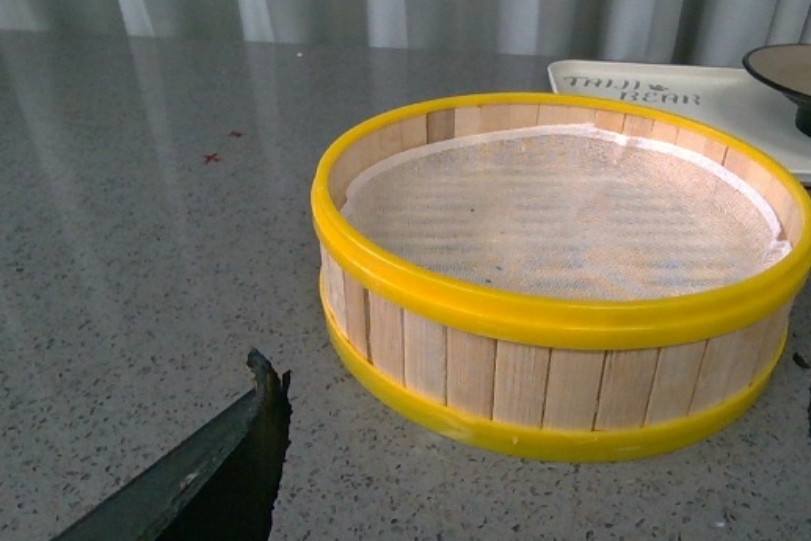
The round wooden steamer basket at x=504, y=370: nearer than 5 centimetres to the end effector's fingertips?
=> No.
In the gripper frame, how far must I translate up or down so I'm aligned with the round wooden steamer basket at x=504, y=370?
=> 6.1 centimetres down.
